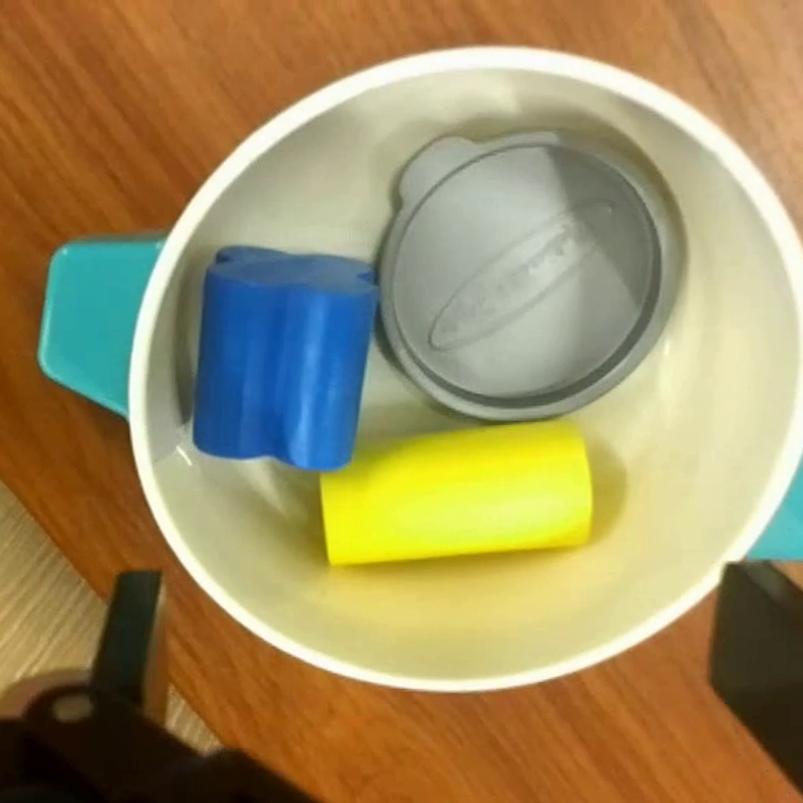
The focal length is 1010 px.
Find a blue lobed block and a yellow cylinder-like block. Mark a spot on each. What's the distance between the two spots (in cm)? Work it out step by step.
Blue lobed block: pixel (290, 304), depth ≈ 20.5 cm
Yellow cylinder-like block: pixel (473, 490), depth ≈ 22.9 cm
Offset in the image plane ≈ 5.7 cm
Depth offset = 22.9 − 20.5 = 2.4 cm
Total distance = √(offset in the image plane² + depth offset²) = √(5.7² + 2.4²) = 6.2 cm
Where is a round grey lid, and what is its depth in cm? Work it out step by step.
Position in the image: (528, 266)
Edge pixels: (524, 134), (537, 417)
Size in the image = √((537 − 524)² + (417 − 134)²) = 283 px
Actual size ≈ 6.4 cm
Depth = focal length × actual size / size in the image = 1010 × 6.4 / 283 = 22.8 cm
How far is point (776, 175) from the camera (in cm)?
22.4
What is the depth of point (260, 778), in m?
0.095
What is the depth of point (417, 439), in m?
0.241
